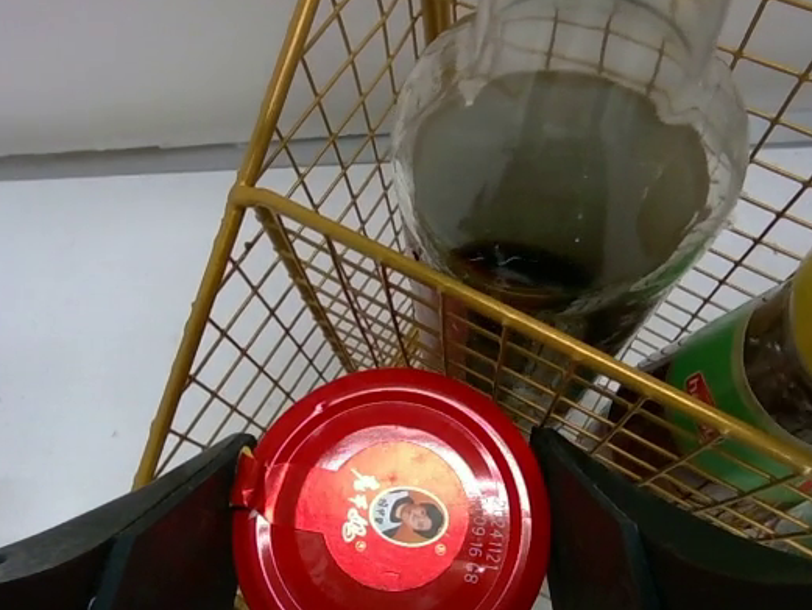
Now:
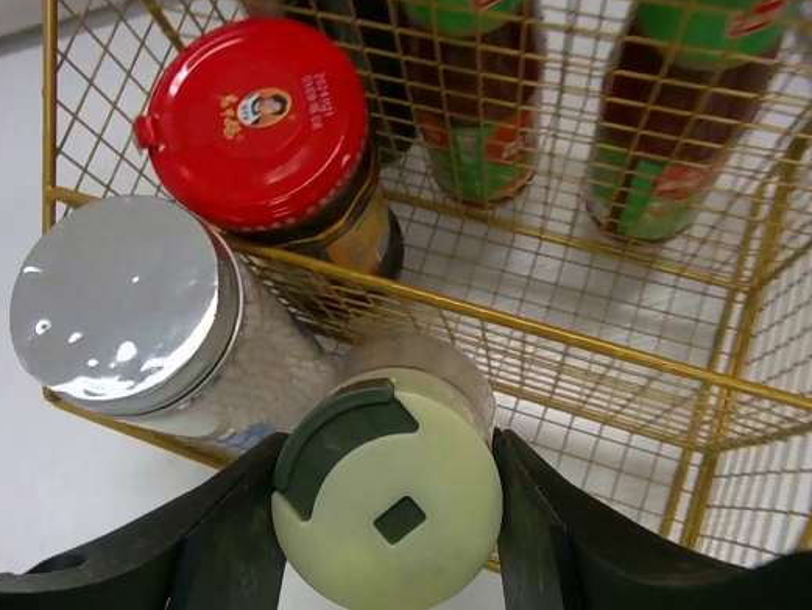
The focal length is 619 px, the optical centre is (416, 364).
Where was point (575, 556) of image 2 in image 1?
on the gripper
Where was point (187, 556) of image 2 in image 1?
on the gripper
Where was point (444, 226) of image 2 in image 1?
hidden
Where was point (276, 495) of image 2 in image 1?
on the gripper
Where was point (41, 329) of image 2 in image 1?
out of view
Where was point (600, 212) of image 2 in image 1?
out of view
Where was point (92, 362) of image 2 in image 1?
out of view
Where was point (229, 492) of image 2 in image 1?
on the gripper
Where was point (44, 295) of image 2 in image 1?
out of view
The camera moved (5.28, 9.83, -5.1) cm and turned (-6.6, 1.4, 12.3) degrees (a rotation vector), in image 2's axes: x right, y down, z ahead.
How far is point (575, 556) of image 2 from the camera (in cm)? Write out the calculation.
Match in image 1: it moves with the camera, so can't triangulate
Depth by eye ≈ 7.8 cm
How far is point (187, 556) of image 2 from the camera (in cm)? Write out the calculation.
Match in image 1: it moves with the camera, so can't triangulate
Depth by eye ≈ 8.3 cm
